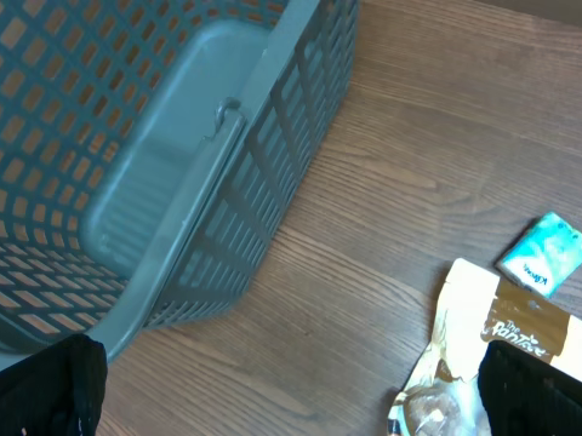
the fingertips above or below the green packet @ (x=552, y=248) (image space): below
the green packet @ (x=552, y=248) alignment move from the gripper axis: 25.5 centimetres to the right, then 12.0 centimetres down
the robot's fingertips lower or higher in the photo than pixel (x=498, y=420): higher
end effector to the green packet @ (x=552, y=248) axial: 25.7 centimetres
